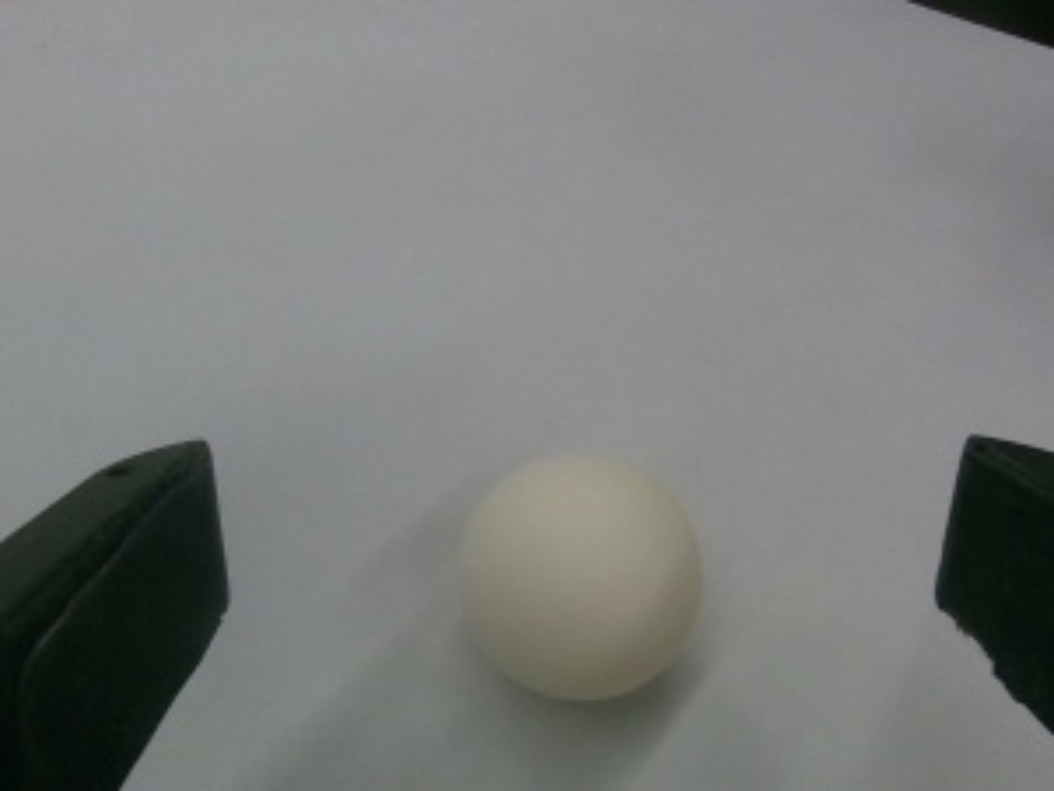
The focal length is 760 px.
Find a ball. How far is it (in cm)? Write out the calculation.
Location: (586, 579)
Endpoints: (579, 453), (579, 701)
Size in pixels = 701 − 453 = 248 px
Physical size ≈ 3.9 cm
Distance from the camera = focal length × physical size / size in pixels = 760 × 3.9 / 248 = 12.0 cm
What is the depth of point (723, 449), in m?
0.180
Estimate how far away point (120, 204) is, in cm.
21.9
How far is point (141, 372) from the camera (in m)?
0.176
